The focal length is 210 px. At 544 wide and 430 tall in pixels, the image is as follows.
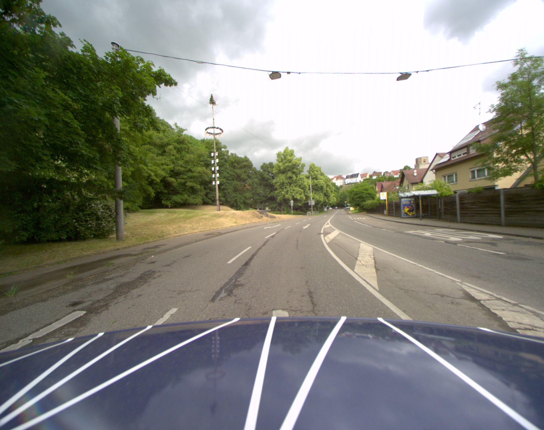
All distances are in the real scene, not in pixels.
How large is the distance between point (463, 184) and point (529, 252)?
81.5 feet

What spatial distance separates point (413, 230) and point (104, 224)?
18.5 metres

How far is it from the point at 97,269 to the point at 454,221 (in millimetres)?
20701

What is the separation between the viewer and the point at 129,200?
8.63m

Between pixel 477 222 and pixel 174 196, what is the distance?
128 ft

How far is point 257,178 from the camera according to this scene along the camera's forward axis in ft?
207

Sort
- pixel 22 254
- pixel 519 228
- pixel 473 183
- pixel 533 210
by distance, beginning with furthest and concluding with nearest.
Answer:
pixel 473 183 > pixel 519 228 > pixel 533 210 > pixel 22 254

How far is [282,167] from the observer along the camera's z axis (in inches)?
1749

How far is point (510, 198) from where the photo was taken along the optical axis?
10.8 meters

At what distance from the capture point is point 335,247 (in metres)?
8.91

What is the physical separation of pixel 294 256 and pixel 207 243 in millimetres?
5741

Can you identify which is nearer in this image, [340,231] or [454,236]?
[454,236]

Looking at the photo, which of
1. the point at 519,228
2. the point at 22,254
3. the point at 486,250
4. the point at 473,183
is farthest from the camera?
the point at 473,183

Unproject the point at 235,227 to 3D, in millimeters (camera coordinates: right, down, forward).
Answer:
(-3617, 1202, 20412)

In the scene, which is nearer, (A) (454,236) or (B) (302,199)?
(A) (454,236)

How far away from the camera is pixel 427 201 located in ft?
67.1

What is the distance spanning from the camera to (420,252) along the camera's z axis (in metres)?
7.67

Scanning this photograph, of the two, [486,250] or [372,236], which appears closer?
[486,250]

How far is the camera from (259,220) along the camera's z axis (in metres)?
27.8

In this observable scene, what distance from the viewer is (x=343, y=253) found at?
303 inches

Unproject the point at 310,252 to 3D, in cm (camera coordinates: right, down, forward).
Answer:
(154, 149, 819)

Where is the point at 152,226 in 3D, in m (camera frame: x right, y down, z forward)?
(-9.23, 0.87, 16.07)

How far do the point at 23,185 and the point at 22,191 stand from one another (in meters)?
0.30
